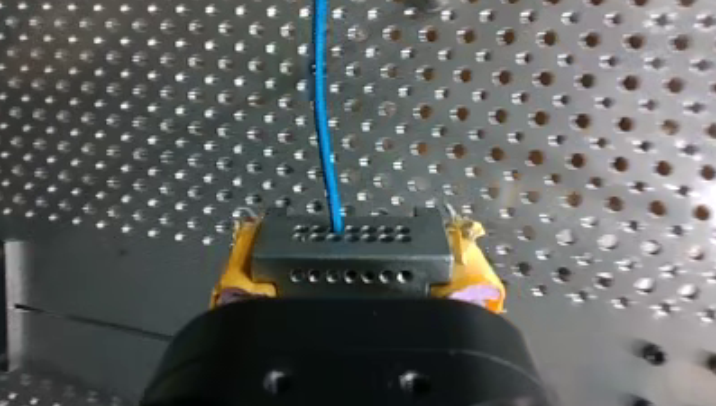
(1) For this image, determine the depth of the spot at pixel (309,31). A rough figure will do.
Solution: 31 cm
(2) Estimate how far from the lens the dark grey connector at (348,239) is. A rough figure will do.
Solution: 12 cm
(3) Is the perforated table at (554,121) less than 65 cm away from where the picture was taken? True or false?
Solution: True
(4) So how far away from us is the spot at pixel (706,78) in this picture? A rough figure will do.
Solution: 26 cm
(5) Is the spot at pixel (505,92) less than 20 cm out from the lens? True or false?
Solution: False
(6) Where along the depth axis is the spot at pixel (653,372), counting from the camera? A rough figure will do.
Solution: 28 cm
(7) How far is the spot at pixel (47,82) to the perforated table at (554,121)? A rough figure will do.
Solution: 32 cm
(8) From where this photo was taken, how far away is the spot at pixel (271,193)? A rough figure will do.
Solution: 33 cm
